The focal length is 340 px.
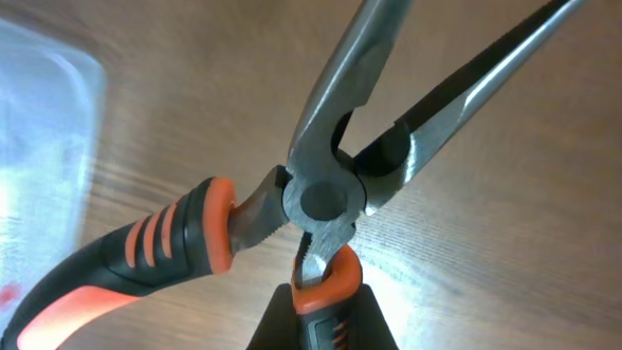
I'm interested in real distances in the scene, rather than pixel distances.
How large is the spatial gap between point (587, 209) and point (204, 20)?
0.287 m

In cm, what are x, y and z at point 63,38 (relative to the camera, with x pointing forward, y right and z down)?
(20.0, -14.2, -7.9)

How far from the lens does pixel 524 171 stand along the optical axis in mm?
230

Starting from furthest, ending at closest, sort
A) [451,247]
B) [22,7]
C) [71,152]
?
[451,247]
[71,152]
[22,7]

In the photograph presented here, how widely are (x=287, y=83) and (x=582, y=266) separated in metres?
0.262

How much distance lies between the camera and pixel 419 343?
0.284 meters

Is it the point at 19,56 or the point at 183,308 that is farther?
the point at 183,308

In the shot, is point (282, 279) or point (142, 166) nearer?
point (142, 166)

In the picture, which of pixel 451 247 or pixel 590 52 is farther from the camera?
pixel 451 247

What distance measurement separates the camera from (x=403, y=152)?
6.6 cm

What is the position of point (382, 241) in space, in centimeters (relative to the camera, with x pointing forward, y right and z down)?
(24.9, 5.2, 4.8)

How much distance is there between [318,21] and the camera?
0.646 ft

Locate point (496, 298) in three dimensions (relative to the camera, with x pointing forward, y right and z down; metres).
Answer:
(0.268, 0.148, 0.099)

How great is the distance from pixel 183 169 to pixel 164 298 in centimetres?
11.1

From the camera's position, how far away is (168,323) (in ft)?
0.905

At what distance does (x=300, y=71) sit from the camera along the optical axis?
0.207 metres

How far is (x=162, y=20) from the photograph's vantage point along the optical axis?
19.7 cm

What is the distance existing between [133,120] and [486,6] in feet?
0.728

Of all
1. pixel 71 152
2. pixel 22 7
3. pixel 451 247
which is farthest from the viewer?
pixel 451 247

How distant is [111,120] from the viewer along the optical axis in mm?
217

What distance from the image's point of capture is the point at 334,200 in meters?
0.068

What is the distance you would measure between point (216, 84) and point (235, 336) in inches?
7.92

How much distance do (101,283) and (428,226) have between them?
21.6 cm
